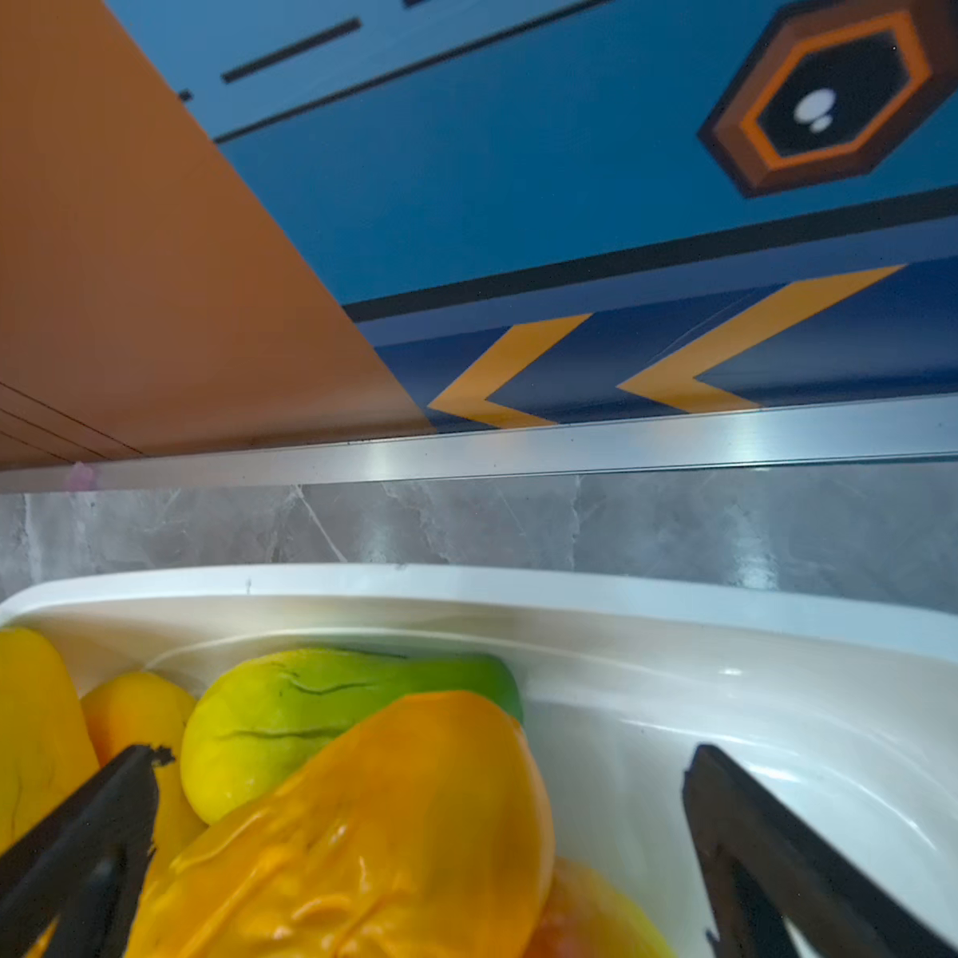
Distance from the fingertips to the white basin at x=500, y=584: 4.9 cm.
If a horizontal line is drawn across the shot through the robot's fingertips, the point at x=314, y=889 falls below it.
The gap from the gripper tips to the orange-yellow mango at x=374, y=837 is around 2.4 cm.
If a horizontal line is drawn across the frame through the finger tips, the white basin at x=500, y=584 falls above it.
